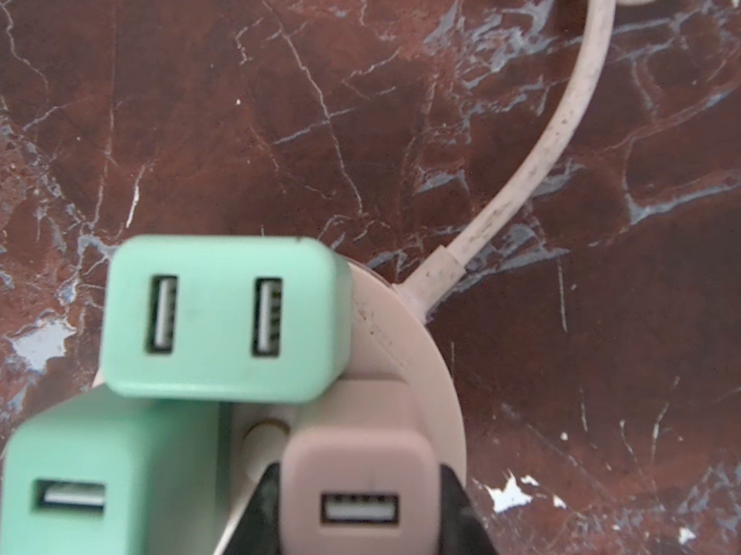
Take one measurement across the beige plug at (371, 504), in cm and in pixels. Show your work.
Real size ≈ 2.5 cm
Opposite edges: (280, 504), (439, 504)
Size in the image = 439 − 280 = 159 px
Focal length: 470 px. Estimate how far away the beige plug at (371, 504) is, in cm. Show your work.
Distance = focal length × real size / size in the image = 470 × 2.5 / 159 = 7.4 cm
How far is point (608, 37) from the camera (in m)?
0.141
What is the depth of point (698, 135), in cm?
14.8
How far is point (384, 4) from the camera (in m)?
0.159
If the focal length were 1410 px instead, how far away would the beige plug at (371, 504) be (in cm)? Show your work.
Distance = focal length × real size / size in the image = 1410 × 2.5 / 159 = 22.2 cm
